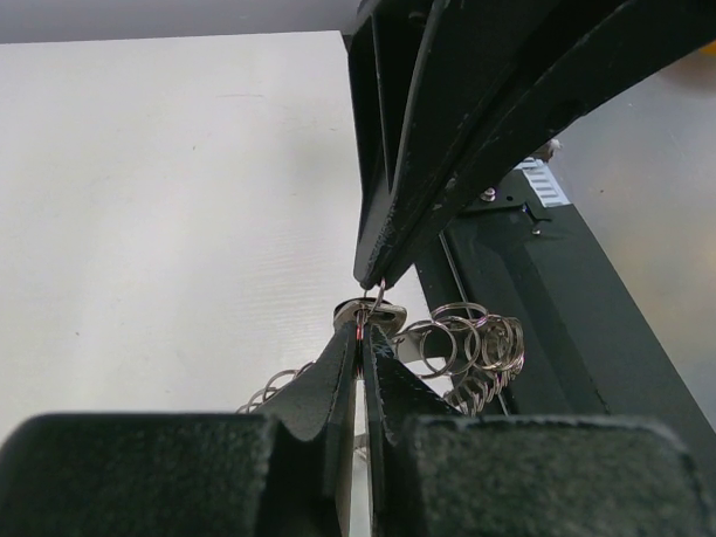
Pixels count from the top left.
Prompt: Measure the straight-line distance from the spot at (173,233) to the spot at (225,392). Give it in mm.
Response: roughly 155 mm

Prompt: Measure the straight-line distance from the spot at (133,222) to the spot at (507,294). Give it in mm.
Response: roughly 320 mm

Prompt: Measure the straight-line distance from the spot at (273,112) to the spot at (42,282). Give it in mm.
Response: roughly 274 mm

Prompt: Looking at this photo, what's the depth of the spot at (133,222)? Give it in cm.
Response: roughly 39.7 cm

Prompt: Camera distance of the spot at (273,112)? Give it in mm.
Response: roughly 497 mm

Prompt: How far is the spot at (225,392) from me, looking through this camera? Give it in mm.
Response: roughly 310 mm

